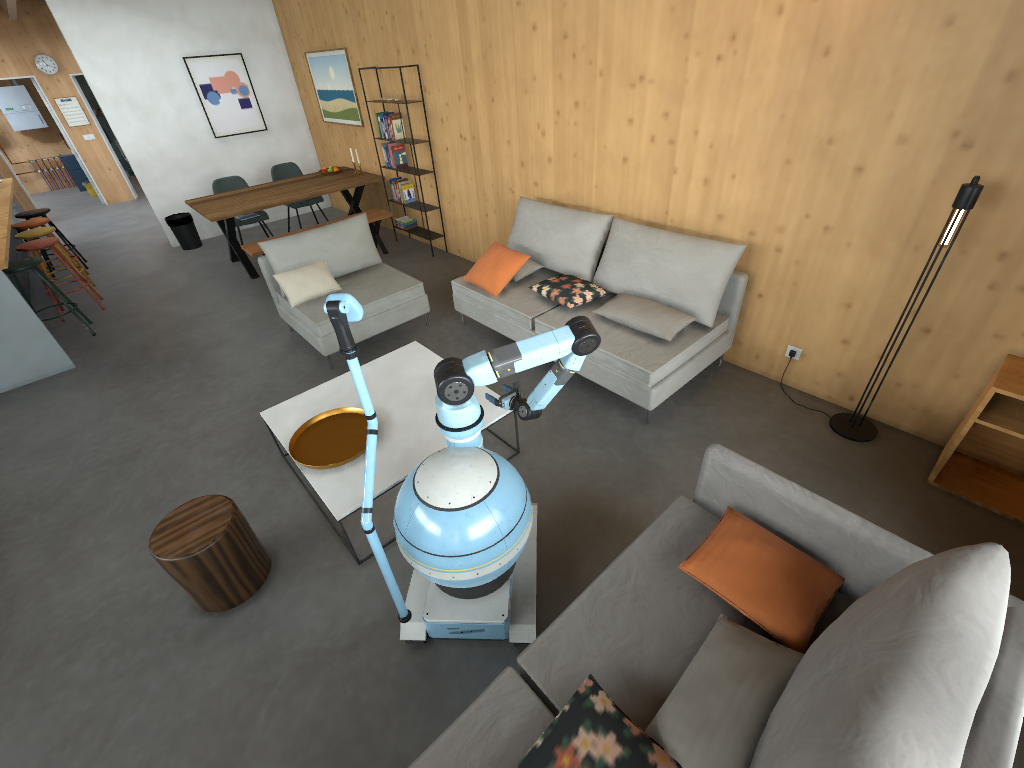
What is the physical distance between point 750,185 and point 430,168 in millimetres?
3489

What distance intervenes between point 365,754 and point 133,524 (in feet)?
6.145

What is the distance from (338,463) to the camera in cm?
224.3

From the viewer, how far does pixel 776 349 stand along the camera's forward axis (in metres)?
3.039

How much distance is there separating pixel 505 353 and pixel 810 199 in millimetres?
2079

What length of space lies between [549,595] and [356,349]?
1385 millimetres

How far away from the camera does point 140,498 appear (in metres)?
2.671

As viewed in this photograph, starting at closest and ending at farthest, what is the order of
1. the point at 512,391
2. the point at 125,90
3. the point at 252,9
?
the point at 512,391, the point at 125,90, the point at 252,9

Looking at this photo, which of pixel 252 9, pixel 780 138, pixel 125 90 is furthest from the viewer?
pixel 252 9

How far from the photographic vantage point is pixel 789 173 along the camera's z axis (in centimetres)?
254.2

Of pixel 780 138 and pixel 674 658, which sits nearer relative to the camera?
pixel 674 658

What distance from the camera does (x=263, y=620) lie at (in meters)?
2.036

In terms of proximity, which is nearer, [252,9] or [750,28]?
[750,28]

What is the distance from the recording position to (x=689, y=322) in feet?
9.408

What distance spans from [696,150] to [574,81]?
107.6 centimetres

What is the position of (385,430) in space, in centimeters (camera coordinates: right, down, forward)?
(-67.3, 24.7, 245.5)

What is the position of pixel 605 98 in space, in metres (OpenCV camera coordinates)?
(0.640, -1.955, 3.158)

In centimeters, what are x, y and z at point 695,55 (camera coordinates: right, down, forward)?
(104.7, -187.4, 263.1)

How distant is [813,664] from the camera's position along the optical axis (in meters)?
1.135

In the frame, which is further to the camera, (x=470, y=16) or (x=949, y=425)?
(x=470, y=16)

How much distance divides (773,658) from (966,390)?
2.095m

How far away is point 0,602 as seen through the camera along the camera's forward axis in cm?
219.6

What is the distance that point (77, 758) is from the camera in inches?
65.75
